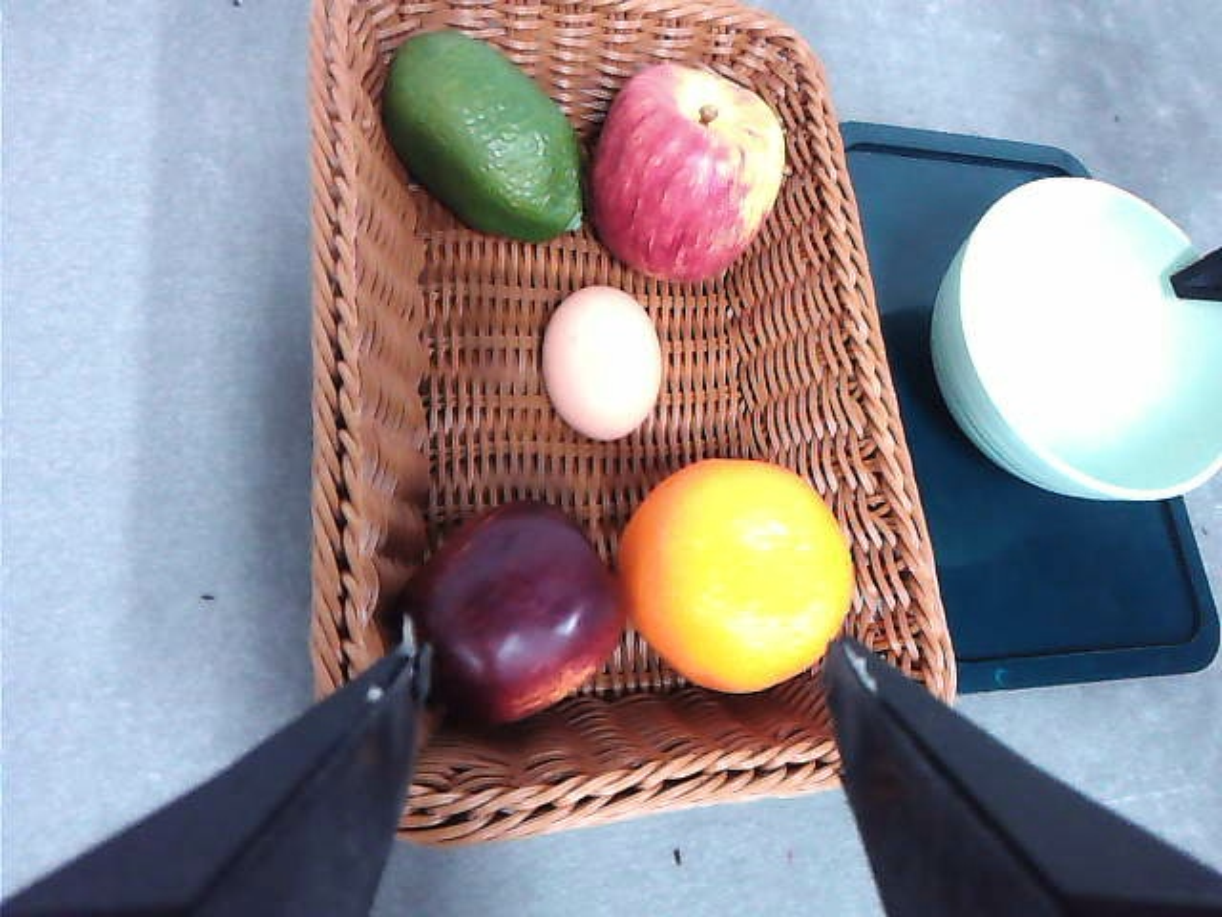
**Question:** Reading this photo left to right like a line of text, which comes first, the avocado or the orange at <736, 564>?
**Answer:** the avocado

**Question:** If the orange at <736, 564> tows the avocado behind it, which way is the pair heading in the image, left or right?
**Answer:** right

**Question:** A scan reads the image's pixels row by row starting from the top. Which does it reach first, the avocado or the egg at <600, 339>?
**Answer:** the avocado

